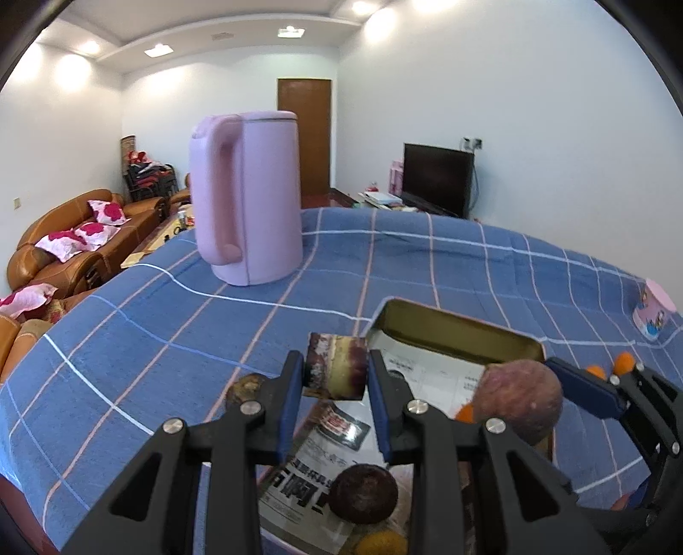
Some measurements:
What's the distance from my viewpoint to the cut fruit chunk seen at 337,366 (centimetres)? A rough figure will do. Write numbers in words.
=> Eleven centimetres.
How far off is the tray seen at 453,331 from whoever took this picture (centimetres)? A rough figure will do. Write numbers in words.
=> Twenty-one centimetres.
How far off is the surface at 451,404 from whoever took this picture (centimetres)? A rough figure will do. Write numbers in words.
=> Eighteen centimetres.
